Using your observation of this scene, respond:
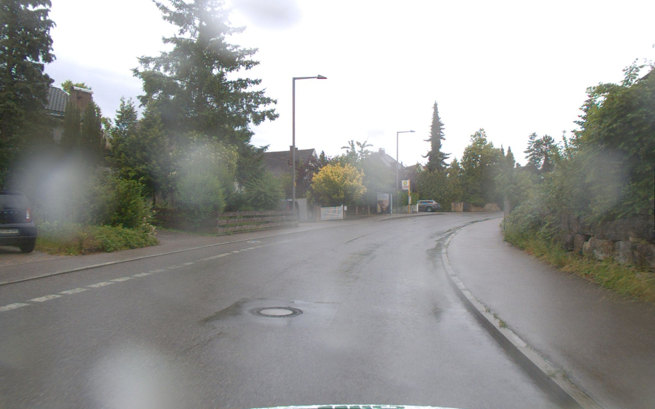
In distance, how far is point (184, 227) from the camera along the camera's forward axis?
22393mm

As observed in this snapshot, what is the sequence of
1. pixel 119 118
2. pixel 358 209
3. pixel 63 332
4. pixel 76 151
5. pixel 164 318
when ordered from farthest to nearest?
pixel 358 209 → pixel 119 118 → pixel 76 151 → pixel 164 318 → pixel 63 332

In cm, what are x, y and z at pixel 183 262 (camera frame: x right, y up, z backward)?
(-349, -137, -1281)

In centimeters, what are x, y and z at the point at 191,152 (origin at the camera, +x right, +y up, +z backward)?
(-656, 215, -2561)

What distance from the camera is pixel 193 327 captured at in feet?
21.1

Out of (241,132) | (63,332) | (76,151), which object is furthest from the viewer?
(241,132)

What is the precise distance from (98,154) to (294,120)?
417 inches

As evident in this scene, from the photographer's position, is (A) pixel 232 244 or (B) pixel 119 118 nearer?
(A) pixel 232 244

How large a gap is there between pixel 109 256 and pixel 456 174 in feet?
211

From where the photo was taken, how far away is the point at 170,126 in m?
30.0

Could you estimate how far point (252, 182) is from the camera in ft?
101

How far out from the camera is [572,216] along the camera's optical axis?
12.6 meters

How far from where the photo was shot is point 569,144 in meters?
12.3

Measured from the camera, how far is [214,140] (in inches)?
1062

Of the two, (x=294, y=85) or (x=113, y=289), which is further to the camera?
(x=294, y=85)

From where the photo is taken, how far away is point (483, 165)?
7812 cm

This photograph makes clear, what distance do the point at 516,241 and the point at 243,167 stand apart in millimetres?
15900

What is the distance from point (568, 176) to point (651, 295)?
4.98 metres

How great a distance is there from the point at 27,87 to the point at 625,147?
18.9 meters

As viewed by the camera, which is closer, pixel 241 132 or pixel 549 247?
pixel 549 247

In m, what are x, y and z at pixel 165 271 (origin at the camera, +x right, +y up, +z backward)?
(-3.43, -1.38, -11.30)

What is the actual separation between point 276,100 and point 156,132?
335 inches

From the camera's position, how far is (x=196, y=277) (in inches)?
419
